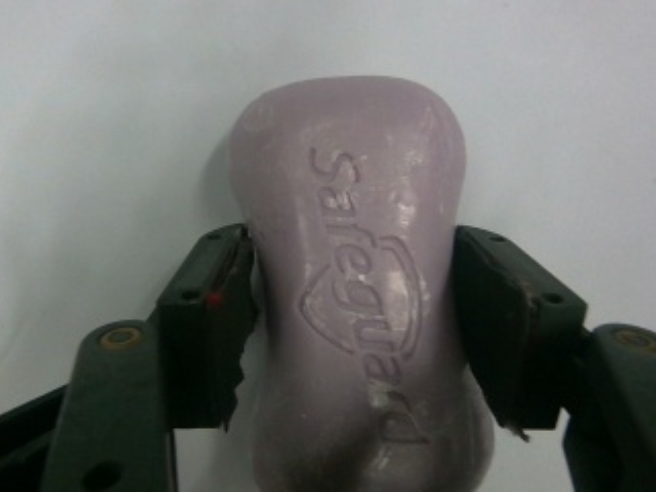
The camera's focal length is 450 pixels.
[request] Let me know the depth of the pale lilac soap bar at (347, 255). [inches]
[reply] 3.0
[request] Tell me how much more distant the spot at (199, 76) is than the spot at (370, 443). [inches]
[reply] 1.6
[request] From this vantage point, how far off is the spot at (298, 333) (inches)?
[reply] 3.0
[request] Which is nearer to us in this shot, the spot at (21, 105) or the spot at (199, 302)?
[reply] spot at (199, 302)
[request] What is the distance between the camera and the spot at (302, 341) (inches)?
[reply] 3.0
[request] Would you say the spot at (525, 220) lies more than 3 in from where the camera is? Answer yes or no.
[reply] Yes
